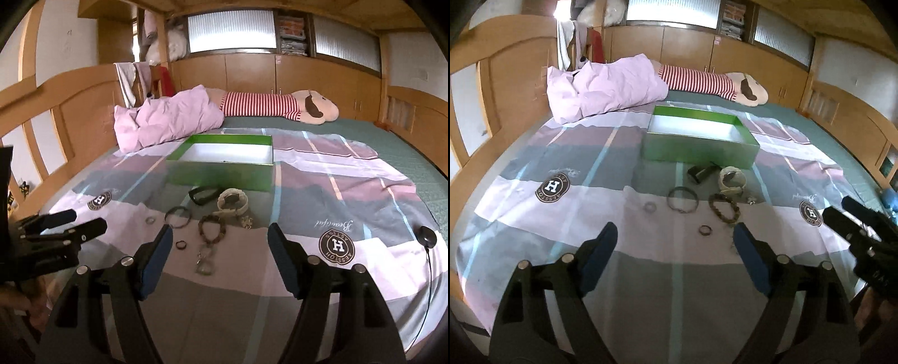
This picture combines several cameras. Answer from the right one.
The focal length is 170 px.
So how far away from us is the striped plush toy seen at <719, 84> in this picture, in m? ~0.990 meters.
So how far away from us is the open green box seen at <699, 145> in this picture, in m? ~0.376 meters.
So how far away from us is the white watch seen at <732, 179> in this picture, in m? ~0.385 meters.
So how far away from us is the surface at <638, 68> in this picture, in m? ~0.680 meters.
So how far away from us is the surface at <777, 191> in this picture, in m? ~0.367 meters.
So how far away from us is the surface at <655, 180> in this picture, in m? ~0.354 meters.
